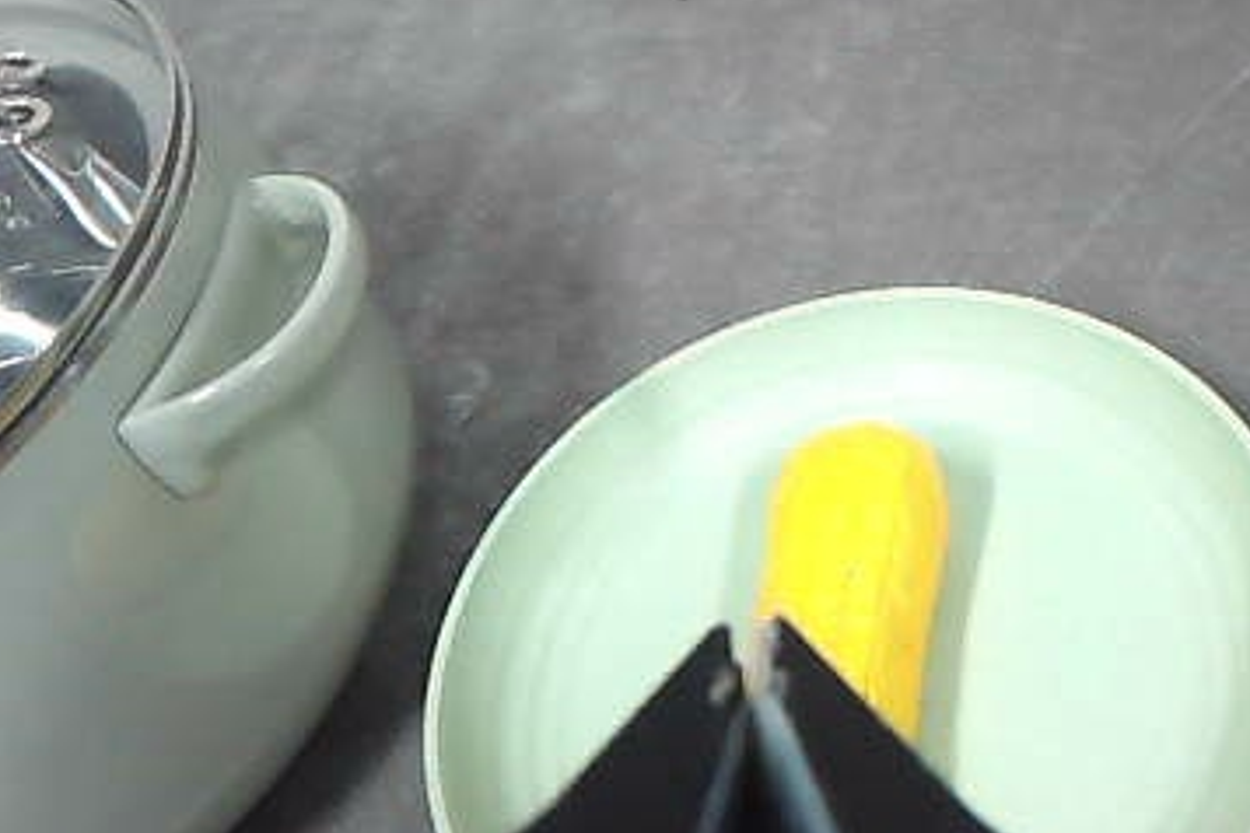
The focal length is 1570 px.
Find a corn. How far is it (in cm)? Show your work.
Pixel: (859, 505)
Endpoints: (769, 563), (935, 588)
Apparent size = sqrt((935 - 769)^2 + (588 - 563)^2) = 168 px
Actual size: about 3.8 cm
Distance = focal length * actual size / apparent size = 1570 * 3.8 / 168 = 35.5 cm
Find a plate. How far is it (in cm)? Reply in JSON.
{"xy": [1125, 663], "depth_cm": 34.7}
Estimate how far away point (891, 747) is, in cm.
10.6
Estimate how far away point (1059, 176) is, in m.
0.459
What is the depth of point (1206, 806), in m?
0.318
